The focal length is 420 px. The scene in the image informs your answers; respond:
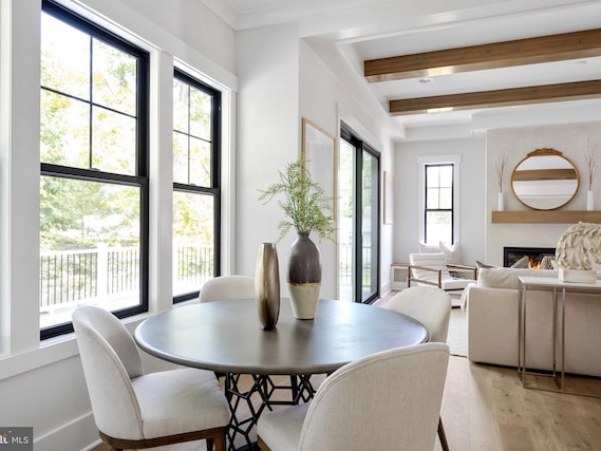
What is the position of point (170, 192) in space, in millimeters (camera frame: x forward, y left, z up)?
(2741, 849, 214)

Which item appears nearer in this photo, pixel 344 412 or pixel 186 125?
pixel 344 412

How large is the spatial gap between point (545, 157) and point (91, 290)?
6578 millimetres

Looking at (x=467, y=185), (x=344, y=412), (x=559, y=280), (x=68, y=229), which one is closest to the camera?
(x=344, y=412)

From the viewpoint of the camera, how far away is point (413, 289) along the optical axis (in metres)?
2.28

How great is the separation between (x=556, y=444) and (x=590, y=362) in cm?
133

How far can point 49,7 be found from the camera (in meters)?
2.01

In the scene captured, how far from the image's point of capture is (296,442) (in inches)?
51.4

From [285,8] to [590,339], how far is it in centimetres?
344

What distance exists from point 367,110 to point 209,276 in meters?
3.18

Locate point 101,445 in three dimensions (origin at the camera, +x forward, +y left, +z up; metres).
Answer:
(2.14, 1.01, -1.12)

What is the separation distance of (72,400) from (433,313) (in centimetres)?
182

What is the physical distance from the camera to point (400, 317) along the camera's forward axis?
194 centimetres

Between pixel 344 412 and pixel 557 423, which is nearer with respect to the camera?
pixel 344 412

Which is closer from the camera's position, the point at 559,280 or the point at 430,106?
the point at 559,280

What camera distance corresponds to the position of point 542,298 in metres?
3.34

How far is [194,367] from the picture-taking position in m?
1.30

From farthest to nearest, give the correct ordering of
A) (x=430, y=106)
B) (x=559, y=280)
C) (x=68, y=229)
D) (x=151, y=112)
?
(x=430, y=106) > (x=559, y=280) > (x=151, y=112) > (x=68, y=229)

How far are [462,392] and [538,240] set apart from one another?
4465 mm

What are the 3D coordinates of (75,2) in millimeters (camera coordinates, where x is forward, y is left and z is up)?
(2028, 1090, 1079)

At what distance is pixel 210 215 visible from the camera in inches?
131

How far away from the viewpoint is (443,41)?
160 inches

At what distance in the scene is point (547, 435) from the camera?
233 centimetres
